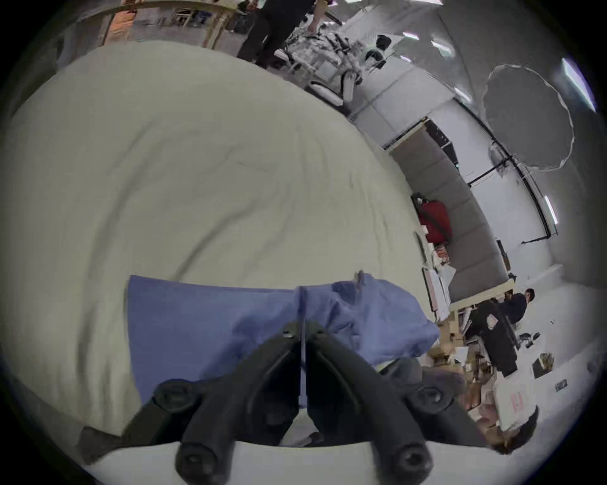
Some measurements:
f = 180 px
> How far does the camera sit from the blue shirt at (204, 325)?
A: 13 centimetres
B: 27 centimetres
A
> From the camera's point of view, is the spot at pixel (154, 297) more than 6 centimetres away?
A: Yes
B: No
A
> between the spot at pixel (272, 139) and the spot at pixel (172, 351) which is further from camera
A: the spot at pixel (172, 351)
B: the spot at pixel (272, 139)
B
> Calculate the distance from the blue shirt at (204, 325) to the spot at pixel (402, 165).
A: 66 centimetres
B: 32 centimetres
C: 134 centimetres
C
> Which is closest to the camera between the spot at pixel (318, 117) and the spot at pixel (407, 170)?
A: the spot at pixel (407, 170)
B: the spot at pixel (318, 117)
B
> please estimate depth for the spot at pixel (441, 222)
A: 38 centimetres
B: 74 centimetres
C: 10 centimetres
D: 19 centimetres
B
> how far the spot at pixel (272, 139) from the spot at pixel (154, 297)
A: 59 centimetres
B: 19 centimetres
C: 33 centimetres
C
